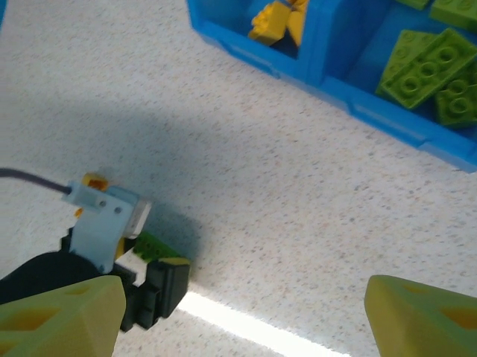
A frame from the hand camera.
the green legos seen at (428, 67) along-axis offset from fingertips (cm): 19
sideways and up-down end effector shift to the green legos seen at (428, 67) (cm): right 15; up 5
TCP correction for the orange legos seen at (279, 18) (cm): right 4; up 9
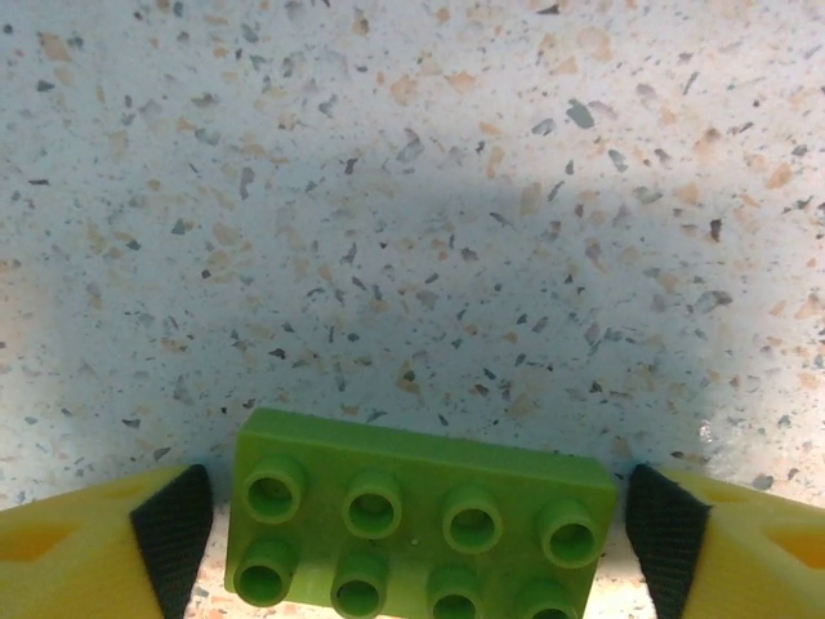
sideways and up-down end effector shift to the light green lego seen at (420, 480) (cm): right 0; up 1
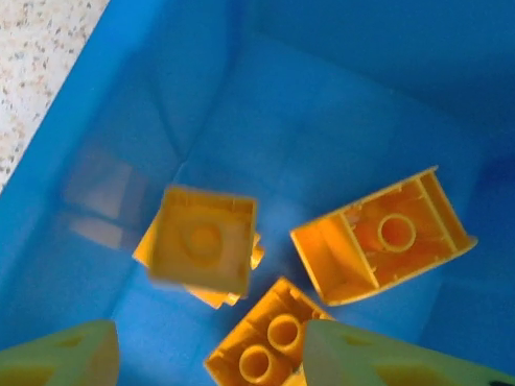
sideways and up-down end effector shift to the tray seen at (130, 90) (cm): left 2; up 5
